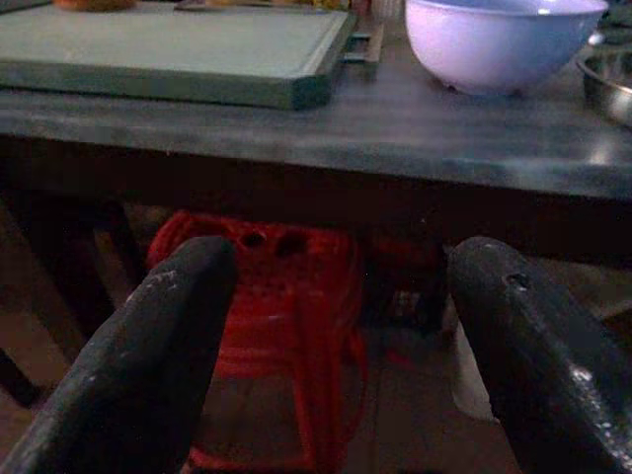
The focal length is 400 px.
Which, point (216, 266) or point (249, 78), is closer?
point (216, 266)

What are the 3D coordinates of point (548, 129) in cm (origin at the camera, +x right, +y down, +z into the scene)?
(15.9, -7.6, 27.6)

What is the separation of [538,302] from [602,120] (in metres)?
0.284

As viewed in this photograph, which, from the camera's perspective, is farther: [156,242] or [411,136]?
[156,242]

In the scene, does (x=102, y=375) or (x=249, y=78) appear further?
(x=249, y=78)

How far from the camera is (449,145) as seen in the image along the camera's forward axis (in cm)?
25.9

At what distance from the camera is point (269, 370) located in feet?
1.664

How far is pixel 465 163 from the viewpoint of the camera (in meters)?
0.244

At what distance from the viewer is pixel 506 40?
261 mm

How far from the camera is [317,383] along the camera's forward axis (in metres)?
0.545

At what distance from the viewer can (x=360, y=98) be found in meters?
0.317

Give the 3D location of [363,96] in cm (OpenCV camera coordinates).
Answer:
(3.5, -11.4, 32.0)

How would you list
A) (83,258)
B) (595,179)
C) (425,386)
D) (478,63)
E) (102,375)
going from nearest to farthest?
(102,375), (595,179), (478,63), (83,258), (425,386)

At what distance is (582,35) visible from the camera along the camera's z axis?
0.267 m

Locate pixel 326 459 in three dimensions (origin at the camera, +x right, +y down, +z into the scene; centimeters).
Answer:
(0.9, 37.6, 67.2)

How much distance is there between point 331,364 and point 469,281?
1.549 feet

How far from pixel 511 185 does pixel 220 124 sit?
7.57 inches

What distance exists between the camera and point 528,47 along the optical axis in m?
0.263

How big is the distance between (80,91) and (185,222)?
1.002 feet

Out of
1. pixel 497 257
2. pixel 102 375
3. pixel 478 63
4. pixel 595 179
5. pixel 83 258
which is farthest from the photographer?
pixel 83 258

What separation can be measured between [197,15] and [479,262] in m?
0.486

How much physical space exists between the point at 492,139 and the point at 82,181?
31.0cm

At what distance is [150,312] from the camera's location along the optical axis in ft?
0.213
